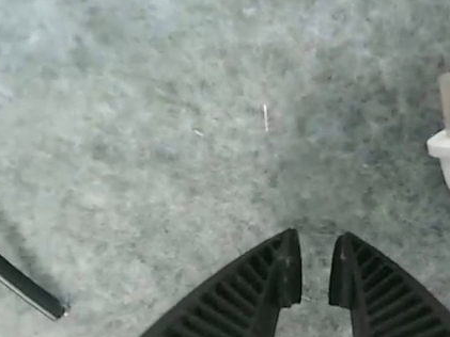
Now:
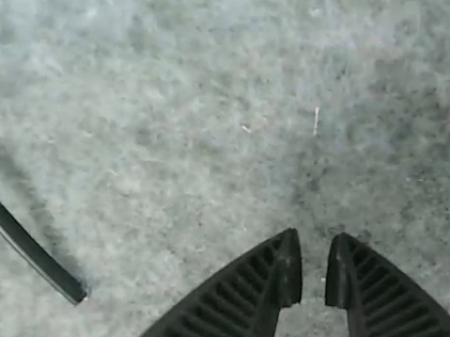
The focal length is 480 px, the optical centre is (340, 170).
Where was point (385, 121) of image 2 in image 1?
[335, 110]
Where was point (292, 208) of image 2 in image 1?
[253, 206]
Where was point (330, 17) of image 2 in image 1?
[265, 14]
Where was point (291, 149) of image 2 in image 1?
[245, 148]
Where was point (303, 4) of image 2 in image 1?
[237, 4]
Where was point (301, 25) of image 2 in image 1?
[237, 24]
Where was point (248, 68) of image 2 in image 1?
[192, 73]
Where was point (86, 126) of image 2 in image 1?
[43, 147]
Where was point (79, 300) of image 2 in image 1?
[59, 316]
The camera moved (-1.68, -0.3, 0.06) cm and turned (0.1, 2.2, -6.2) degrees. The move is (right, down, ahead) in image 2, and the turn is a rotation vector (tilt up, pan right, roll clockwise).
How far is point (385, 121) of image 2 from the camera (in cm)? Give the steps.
Same point in image 1: (335, 110)
Lens distortion: small
Without the rotation = (335, 110) rotated by (-0.1, -2.2, 6.2) degrees = (323, 110)
Parallax in x = 323 - 385 = -62 px
Pixels from centre = 323 - 340 = -17 px
Depth = (focal length * move right - pixels from centre * move ahead) / parallax = (480 * (-1.68) - (-17) * 0.06) / (-62) = (-806.4 - (-1.02)) / (-62) = -805.38 / (-62) = 13.0 cm
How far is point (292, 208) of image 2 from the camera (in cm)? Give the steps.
Same point in image 1: (253, 206)
Lens distortion: small
Without the rotation = (253, 206) rotated by (-0.1, -2.2, 6.2) degrees = (230, 196)
Parallax in x = 230 - 292 = -62 px
Pixels from centre = 230 - 340 = -110 px
Depth = (focal length * move right - pixels from centre * move ahead) / parallax = (480 * (-1.68) - (-110) * 0.06) / (-62) = (-806.4 - (-6.6)) / (-62) = -799.8 / (-62) = 12.9 cm
